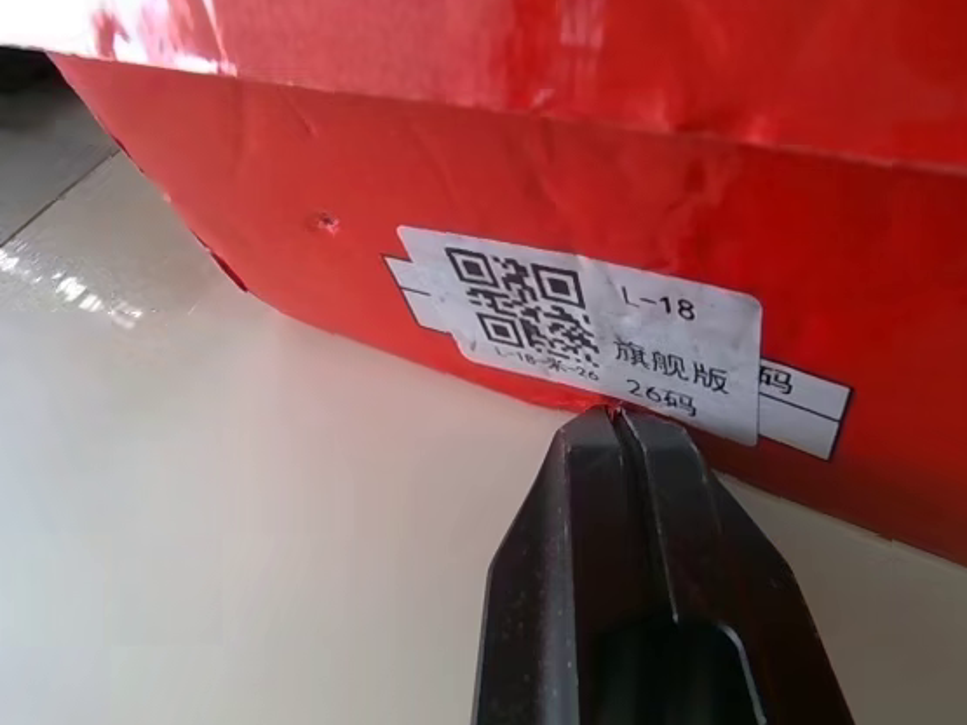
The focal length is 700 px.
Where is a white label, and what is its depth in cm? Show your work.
Position in the image: (574, 328)
Endpoints: (389, 260), (759, 373)
Apparent span = sqrt((759 - 389)^2 + (373 - 260)^2) = 387 px
Actual span ≈ 4.8 cm
Depth = focal length * actual span / apparent span = 700 * 4.8 / 387 = 8.7 cm
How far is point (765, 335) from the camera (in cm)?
7.0
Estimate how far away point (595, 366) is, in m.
0.090
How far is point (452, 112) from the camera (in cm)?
6.2
